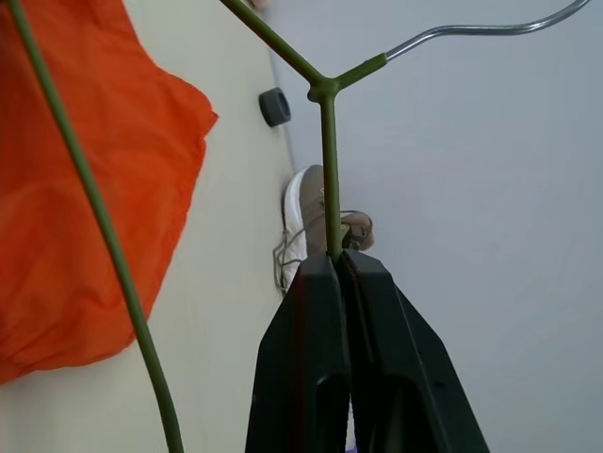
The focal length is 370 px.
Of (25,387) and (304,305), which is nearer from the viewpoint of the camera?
(304,305)

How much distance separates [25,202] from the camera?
18.7cm

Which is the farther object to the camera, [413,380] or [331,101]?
[331,101]

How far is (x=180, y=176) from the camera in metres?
0.339

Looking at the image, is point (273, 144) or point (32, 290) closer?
point (32, 290)

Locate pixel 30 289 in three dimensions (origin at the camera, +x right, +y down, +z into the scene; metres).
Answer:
(-0.130, 0.031, 0.180)

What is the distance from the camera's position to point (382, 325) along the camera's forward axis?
0.217 feet

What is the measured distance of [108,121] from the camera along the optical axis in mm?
271

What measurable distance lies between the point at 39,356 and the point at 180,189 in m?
0.183

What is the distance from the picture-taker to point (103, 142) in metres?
0.260

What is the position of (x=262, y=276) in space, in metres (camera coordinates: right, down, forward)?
(-0.046, 0.067, 0.503)

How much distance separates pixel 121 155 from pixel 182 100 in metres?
0.111

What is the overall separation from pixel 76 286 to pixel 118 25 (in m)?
0.240

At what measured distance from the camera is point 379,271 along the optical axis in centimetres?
7.9

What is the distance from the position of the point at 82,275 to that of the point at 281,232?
425 millimetres

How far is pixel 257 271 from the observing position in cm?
49.4

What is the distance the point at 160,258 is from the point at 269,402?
25.0cm

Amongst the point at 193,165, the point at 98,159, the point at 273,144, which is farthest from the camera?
the point at 273,144

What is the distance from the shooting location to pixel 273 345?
0.067 meters

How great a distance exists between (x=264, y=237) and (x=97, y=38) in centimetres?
31.7

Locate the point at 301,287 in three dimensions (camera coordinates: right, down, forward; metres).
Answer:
(0.001, 0.012, 0.074)

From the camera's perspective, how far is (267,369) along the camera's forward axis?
6.4cm

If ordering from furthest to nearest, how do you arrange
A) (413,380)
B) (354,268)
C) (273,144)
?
1. (273,144)
2. (354,268)
3. (413,380)
